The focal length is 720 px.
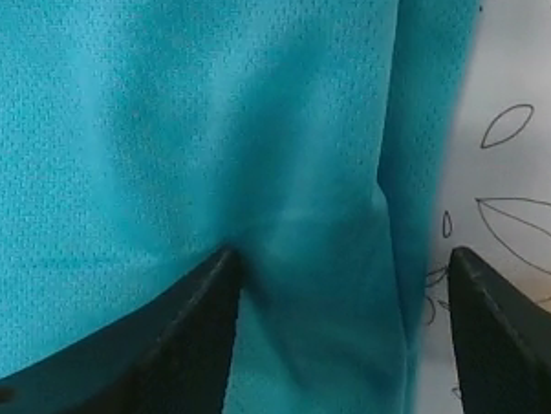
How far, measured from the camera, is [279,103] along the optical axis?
132mm

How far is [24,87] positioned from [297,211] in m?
0.060

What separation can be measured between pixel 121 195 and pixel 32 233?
0.088 feet

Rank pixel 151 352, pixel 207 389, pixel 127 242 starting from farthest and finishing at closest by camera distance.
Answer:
pixel 127 242 → pixel 207 389 → pixel 151 352

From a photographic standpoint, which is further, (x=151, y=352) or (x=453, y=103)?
(x=453, y=103)

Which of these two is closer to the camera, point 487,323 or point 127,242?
point 487,323

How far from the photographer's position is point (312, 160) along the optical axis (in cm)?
13.4

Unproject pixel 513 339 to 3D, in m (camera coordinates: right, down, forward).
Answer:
(0.032, 0.018, 0.093)

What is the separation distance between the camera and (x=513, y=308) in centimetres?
10.5

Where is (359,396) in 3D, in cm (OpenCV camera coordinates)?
(1.8, 4.1, 15.6)

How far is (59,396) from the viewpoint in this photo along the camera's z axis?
7.8 cm

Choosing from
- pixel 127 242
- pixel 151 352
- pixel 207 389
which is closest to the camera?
pixel 151 352

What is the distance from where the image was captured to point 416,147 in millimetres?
138

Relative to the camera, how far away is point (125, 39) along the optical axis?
0.133 m

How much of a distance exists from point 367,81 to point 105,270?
0.071 metres

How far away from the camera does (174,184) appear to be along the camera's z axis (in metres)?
0.145

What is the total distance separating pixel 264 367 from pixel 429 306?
3.8 centimetres

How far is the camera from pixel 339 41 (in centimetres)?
12.3

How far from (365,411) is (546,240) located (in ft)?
0.176

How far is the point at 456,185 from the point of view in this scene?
0.143m

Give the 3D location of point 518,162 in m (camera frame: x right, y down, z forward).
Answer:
(0.048, -0.009, 0.137)

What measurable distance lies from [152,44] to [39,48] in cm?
2.5
